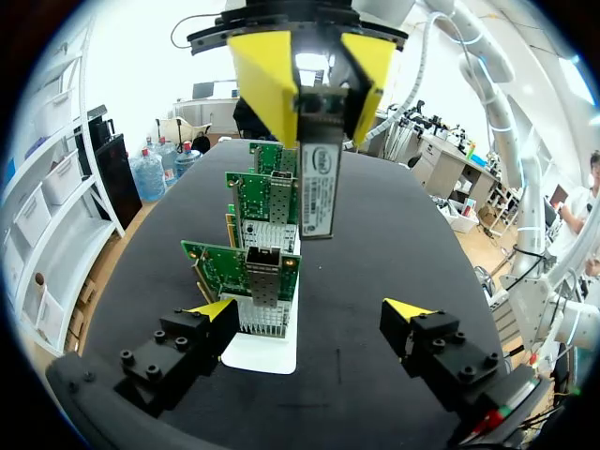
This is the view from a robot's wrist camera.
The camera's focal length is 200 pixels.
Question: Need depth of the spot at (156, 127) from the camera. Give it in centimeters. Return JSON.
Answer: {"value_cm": 151.2}

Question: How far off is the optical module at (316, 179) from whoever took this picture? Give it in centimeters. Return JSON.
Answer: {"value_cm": 6.1}

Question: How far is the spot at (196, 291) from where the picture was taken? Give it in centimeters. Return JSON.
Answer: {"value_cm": 21.7}

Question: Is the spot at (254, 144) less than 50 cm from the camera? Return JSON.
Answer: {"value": true}

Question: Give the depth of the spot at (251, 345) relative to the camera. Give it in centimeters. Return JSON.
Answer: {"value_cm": 18.1}

